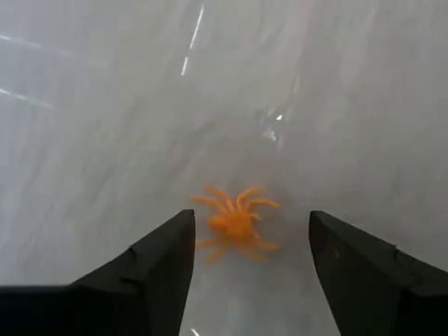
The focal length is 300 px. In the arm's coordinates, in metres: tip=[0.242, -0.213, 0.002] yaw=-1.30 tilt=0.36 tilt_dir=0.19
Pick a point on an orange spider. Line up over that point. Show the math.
Orange spider: at (235, 222)
Where the gripper would land: (252, 221)
Gap right in the image ≈ -0.006 m
Gap up in the image ≈ 0.000 m
Image right, in the arm's axes = (cos(yaw), sin(yaw)) = (cos(-1.30), sin(-1.30)) = (0.267, -0.964)
Image up, in the arm's axes = (-sin(yaw), cos(yaw)) = (0.964, 0.267)
Move = gap right × image right + gap up × image up = -0.006 × (0.267, -0.964) + 0.000 × (0.964, 0.267) = (-0.002, 0.006) m
Target = tip + move = (0.242, -0.213) + (-0.002, 0.006) = (0.240, -0.207) m
Distance to move = √((-0.002)² + 0.006²) = 0.006 m
Lined up before moving (within 0.02 m)? 0.006 < 0.02, so yes
